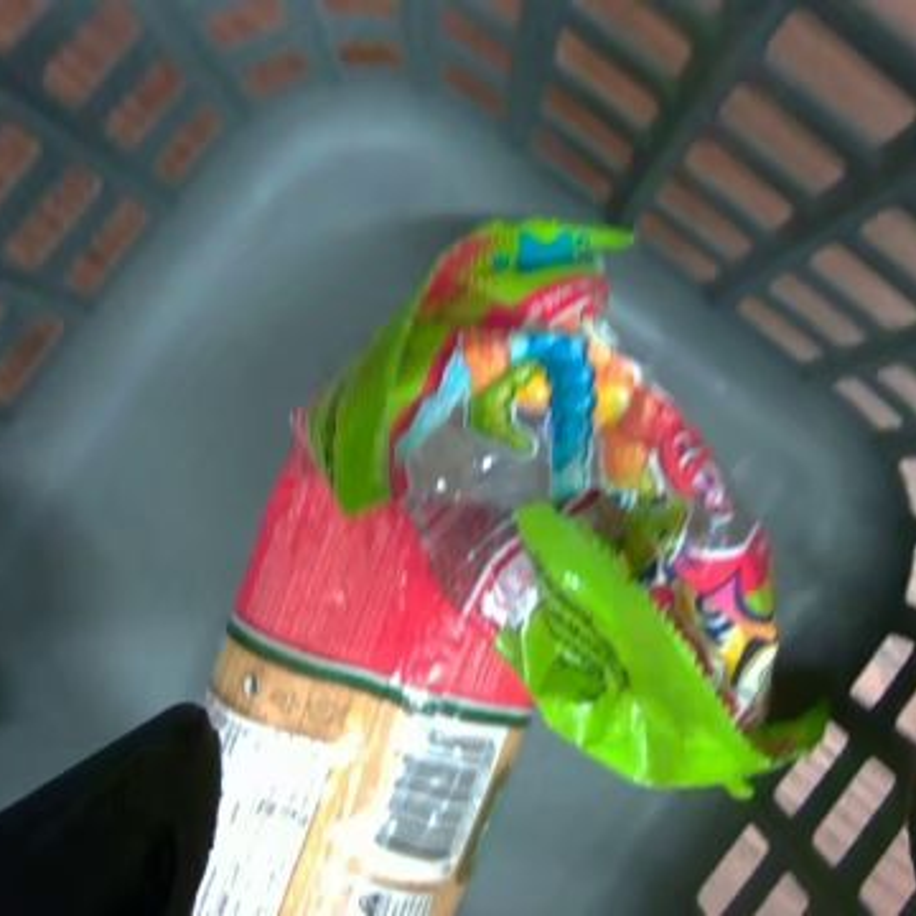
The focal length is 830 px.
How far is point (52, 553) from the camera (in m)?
0.237
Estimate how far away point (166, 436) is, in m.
0.239
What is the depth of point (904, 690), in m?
0.221
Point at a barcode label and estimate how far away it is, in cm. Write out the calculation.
Position in the image: (446, 749)
Edge pixels: (395, 784), (480, 810)
Span in pixels = √((480 - 395)² + (810 - 784)²) = 89 px
Actual span ≈ 2.5 cm
Distance from the camera = focal length · actual span / span in pixels = 830 · 2.5 / 89 = 23.3 cm
